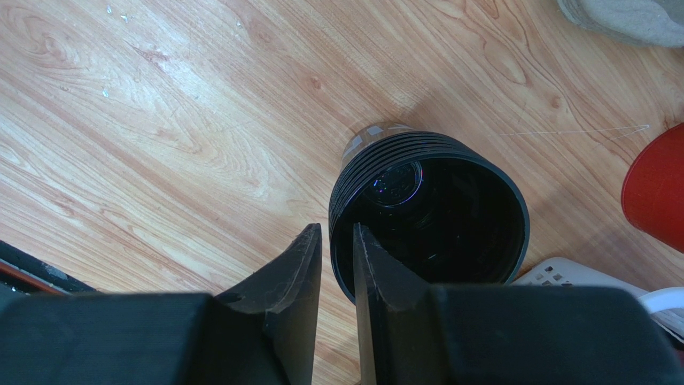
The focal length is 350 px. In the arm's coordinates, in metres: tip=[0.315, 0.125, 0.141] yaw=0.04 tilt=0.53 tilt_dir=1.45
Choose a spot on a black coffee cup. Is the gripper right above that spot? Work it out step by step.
Black coffee cup: pixel (450, 217)
Spot straight below the gripper: (335, 224)
Offset right in the picture ~ 0.075 m
Offset up in the picture ~ -0.023 m (measured parallel to the ground, though from here the point appears above the landing spot)
Picture right, in the arm's axes = (cos(yaw), sin(yaw)) = (cos(0.04), sin(0.04)) = (0.999, 0.040)
Picture up, in the arm's axes = (-sin(yaw), cos(yaw)) = (-0.040, 0.999)
Move = offset right * picture right + offset up * picture up = 0.075 * (0.999, 0.040) + (-0.023) * (-0.040, 0.999) = (0.076, -0.020) m
New position = tip + move = (0.315, 0.125) + (0.076, -0.020) = (0.391, 0.105) m
Length of the move = sqrt(0.076**2 + (-0.020)**2) = 0.079 m
Lined up (within 0.02 m)? 0.079 >= 0.02, so no
